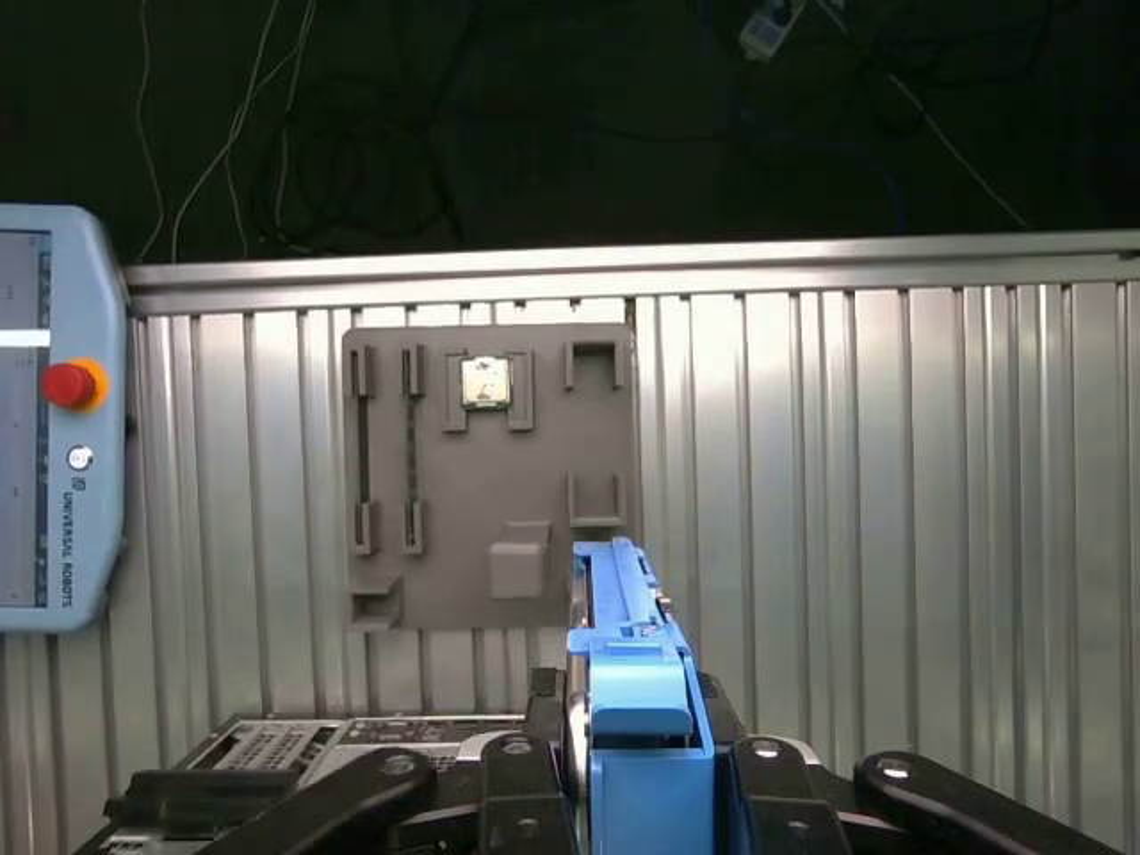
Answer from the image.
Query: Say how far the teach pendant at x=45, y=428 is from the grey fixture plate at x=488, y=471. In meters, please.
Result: 0.307 m.
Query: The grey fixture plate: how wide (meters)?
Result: 0.206 m.
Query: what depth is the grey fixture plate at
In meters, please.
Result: 0.506 m.
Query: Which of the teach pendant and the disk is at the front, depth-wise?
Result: The disk.
